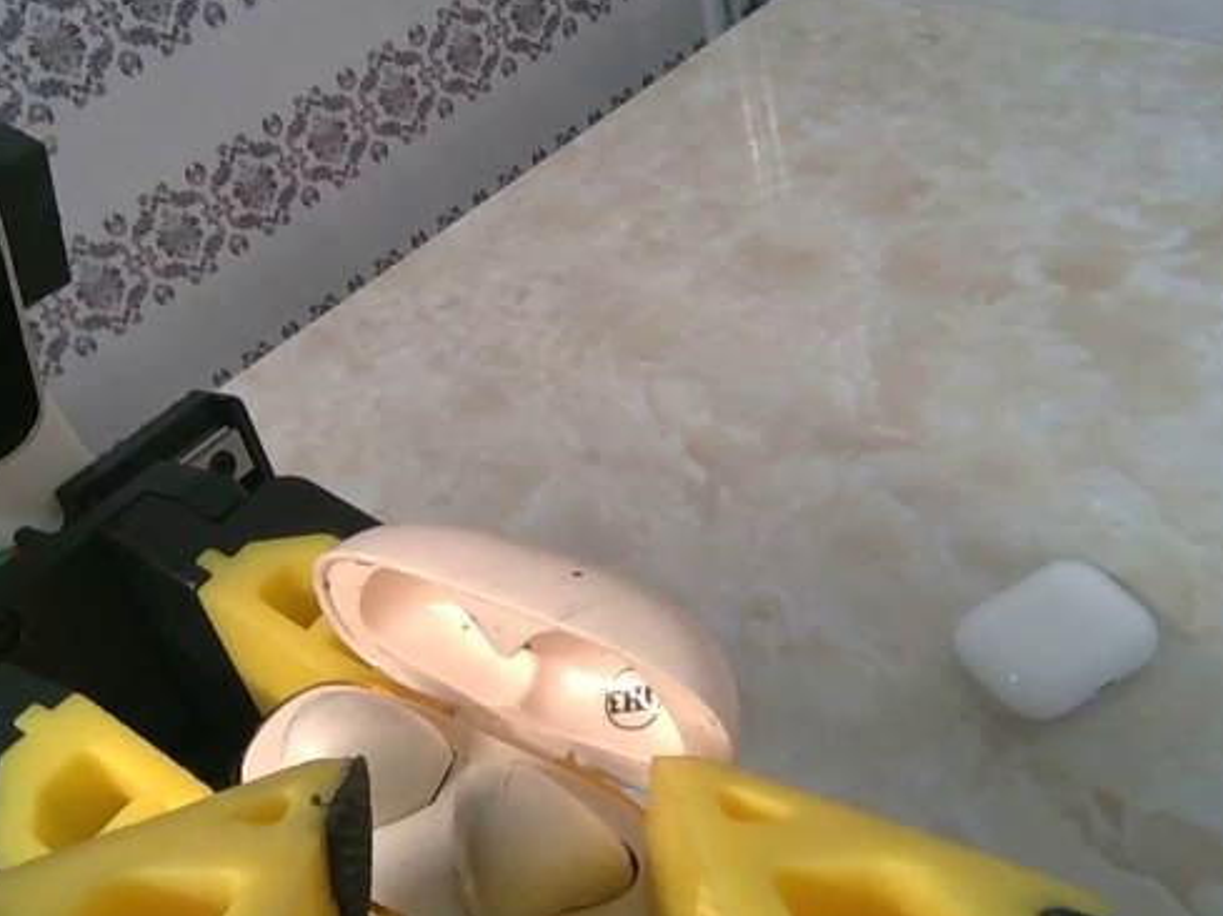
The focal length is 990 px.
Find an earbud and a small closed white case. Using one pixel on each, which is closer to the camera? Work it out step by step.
Earbud: at (543, 837), depth ≈ 9.7 cm
Small closed white case: at (1054, 634), depth ≈ 33.3 cm
Compare the depths: 9.7 < 33.3
Closer: earbud
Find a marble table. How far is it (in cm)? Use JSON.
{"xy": [904, 254], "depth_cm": 51.4}
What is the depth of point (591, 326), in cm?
55.3
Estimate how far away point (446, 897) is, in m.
0.10
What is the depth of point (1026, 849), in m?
0.31
